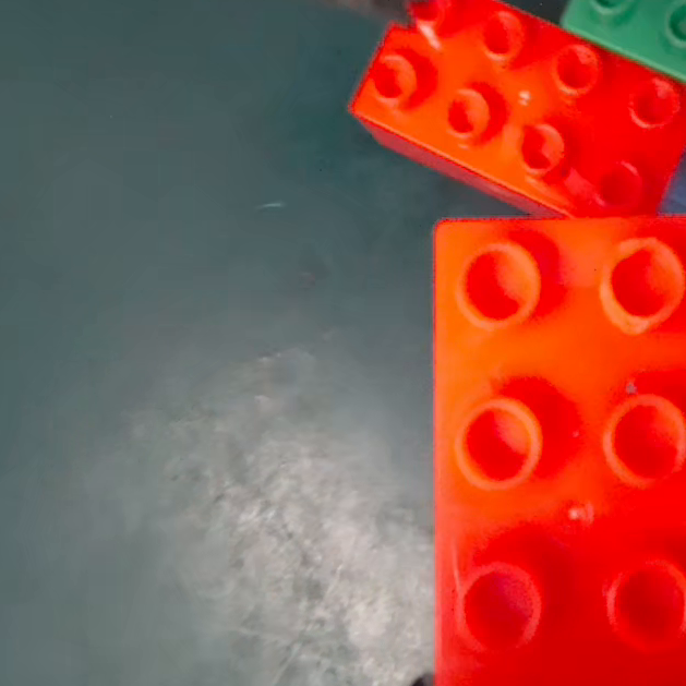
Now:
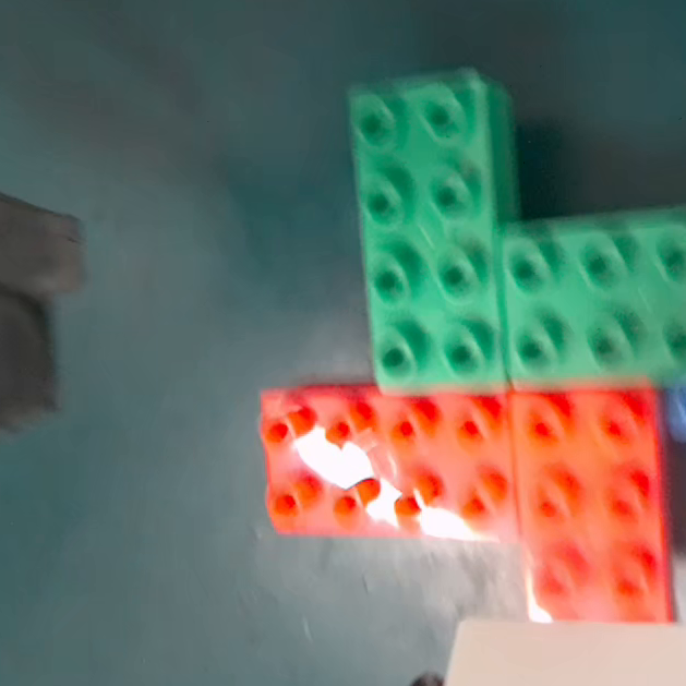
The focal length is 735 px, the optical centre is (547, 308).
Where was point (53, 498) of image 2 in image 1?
[38, 193]
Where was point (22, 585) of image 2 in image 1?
out of view
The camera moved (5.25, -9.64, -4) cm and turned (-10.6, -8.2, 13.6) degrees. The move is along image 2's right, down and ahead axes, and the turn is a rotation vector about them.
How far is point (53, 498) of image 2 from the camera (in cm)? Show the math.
Same point in image 1: (38, 193)
Lens distortion: small, but non-square pixels can throw off triangulation
Depth by eye ≈ 24.8 cm
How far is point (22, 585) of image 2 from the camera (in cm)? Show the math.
Same point in image 1: out of view, so can't triangulate
Depth by eye ≈ 25.4 cm
